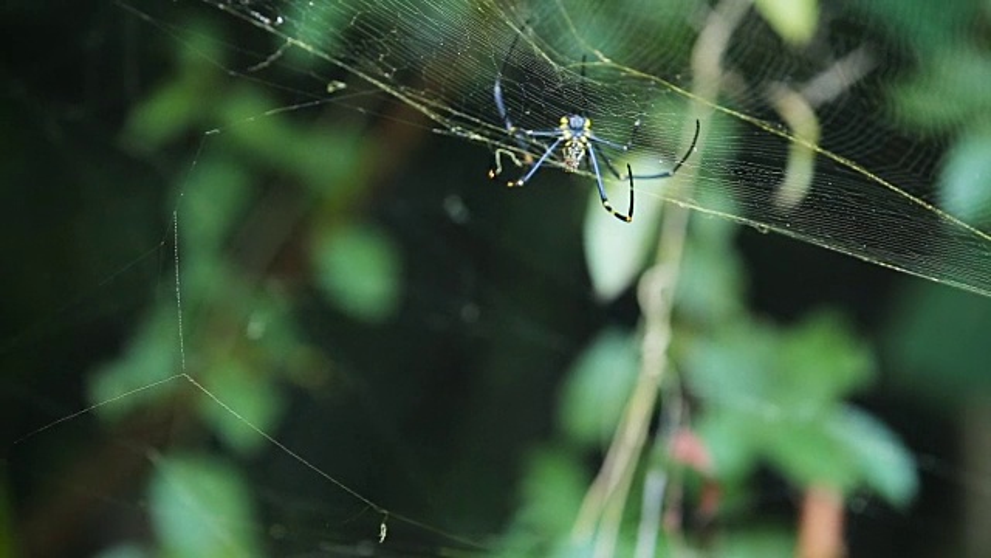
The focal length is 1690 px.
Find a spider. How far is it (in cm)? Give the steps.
Position in the image: (575, 144)
Edge pixels: (496, 107), (669, 177)
Apparent span = sqrt((669 - 496)^2 + (177 - 107)^2) = 187 px
Real span ≈ 7.0 cm
Distance = focal length * real span / apparent span = 1690 * 7.0 / 187 = 63.3 cm
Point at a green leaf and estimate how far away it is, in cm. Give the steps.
Position in the image: (598, 388)
Edge pixels: (576, 440), (621, 334)
Apparent span = sqrt((621 - 576)^2 + (440 - 334)^2) = 115 px
Real span ≈ 5.1 cm
Distance = focal length * real span / apparent span = 1690 * 5.1 / 115 = 74.9 cm
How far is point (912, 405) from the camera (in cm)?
79.7
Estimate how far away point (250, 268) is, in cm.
79.2
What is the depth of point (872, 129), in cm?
70.2
